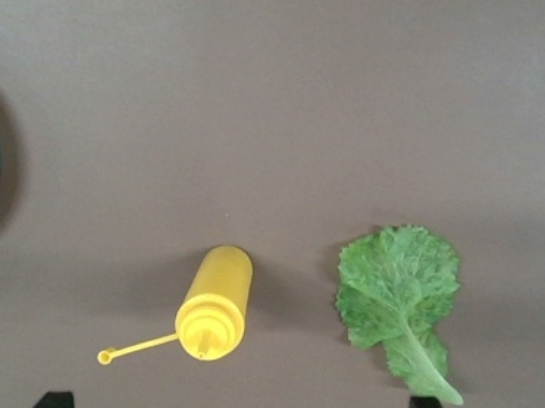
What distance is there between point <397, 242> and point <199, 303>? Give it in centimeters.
20.2 centimeters
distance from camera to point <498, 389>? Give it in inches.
21.1 inches
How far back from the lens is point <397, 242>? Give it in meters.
0.505 meters
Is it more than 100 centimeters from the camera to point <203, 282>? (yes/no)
no
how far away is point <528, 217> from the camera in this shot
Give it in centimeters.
50.6 centimeters
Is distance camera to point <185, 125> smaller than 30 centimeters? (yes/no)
no
